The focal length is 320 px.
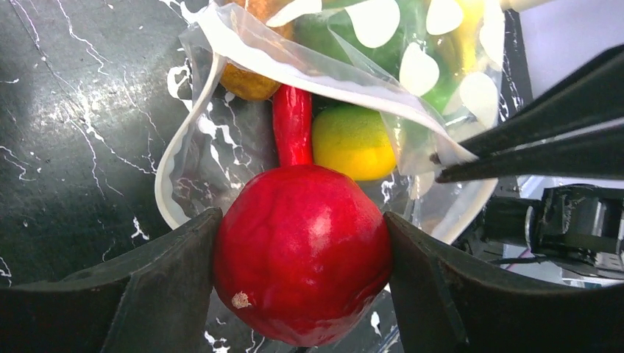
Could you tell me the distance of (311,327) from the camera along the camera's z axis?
0.104 m

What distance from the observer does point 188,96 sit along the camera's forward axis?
0.212 metres

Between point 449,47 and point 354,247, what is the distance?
0.134 metres

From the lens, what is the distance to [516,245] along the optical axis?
39.5cm

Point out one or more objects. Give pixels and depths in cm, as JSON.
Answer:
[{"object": "bright red fruit", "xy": [302, 257], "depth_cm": 10.0}, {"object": "desk", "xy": [73, 110], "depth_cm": 17.6}]

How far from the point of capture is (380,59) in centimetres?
15.1

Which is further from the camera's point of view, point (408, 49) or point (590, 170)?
point (408, 49)

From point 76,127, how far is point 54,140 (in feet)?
0.042

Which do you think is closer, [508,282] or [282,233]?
[508,282]

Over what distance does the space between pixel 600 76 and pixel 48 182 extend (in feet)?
0.772

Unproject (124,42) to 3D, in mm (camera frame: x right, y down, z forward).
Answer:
(-109, -83, 189)

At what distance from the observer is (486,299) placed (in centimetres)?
6.2

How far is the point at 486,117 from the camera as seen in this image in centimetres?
16.8

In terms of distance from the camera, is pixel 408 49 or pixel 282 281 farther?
pixel 408 49

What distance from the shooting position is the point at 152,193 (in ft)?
0.659

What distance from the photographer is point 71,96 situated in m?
0.175

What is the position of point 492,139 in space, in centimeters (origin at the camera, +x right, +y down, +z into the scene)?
(6.2, -1.3, 10.5)

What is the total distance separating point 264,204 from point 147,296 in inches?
1.79
